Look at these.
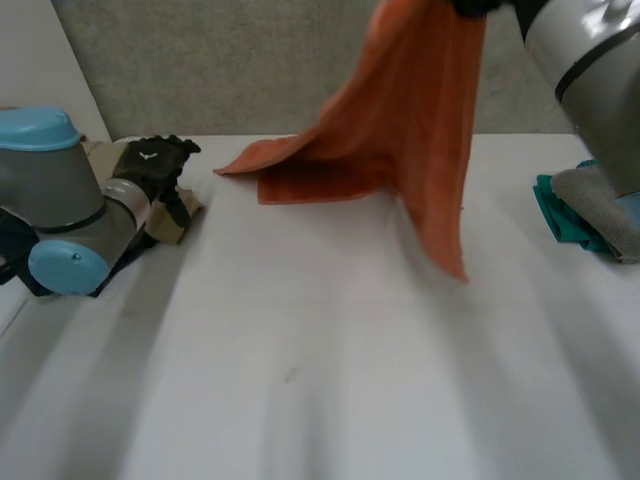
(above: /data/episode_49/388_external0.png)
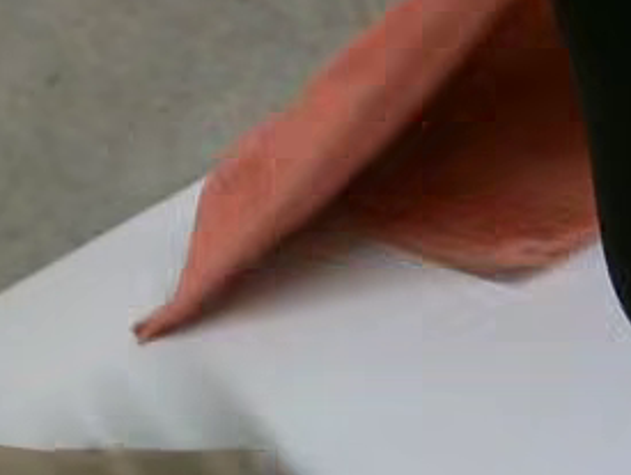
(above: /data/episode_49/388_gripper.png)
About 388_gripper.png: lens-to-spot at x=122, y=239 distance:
549 mm.
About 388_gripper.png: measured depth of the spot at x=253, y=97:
585 mm.
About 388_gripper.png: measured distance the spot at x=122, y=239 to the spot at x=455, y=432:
329 mm.
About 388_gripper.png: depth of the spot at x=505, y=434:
260 mm.
